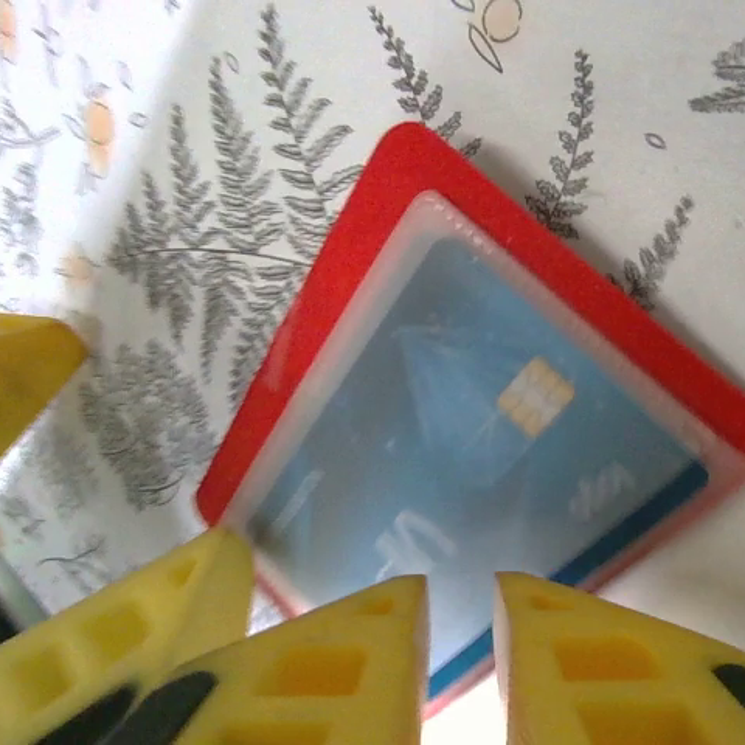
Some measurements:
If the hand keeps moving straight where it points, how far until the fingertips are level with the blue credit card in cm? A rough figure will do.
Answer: 2 cm.
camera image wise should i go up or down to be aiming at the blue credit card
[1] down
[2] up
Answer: 2
